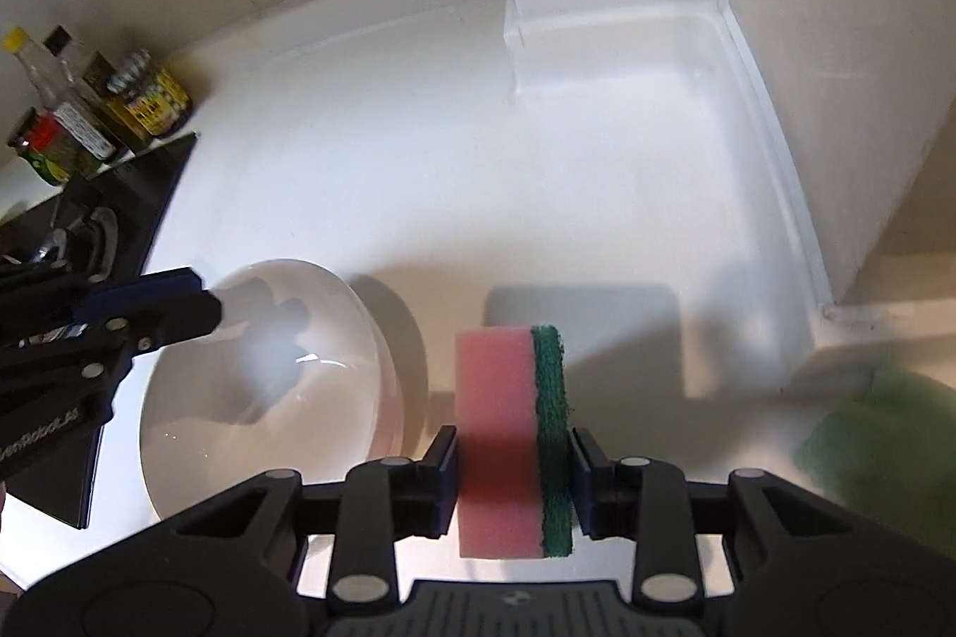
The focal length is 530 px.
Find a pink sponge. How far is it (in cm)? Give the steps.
Pixel: (495, 422)
Opposite edges: (510, 327), (516, 559)
Span in the image = sqrt((516 - 510)^2 + (559 - 327)^2) = 232 px
Actual span ≈ 6.4 cm
Distance = focal length * actual span / span in the image = 530 * 6.4 / 232 = 14.6 cm
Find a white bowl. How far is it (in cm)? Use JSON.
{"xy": [270, 378], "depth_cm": 30.3}
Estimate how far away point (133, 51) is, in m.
0.46
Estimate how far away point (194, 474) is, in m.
0.27
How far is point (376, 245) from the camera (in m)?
0.34
